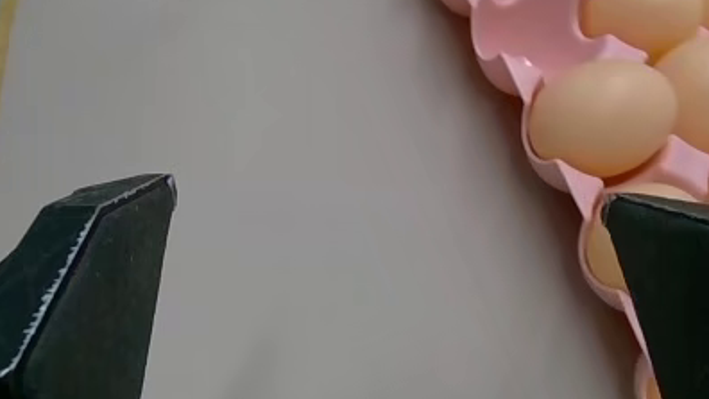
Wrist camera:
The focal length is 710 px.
Measured across, the egg at column 600, row 118 comes to 43 millimeters.
The estimated depth of the egg at column 600, row 118 from the camera is 225 millimeters.
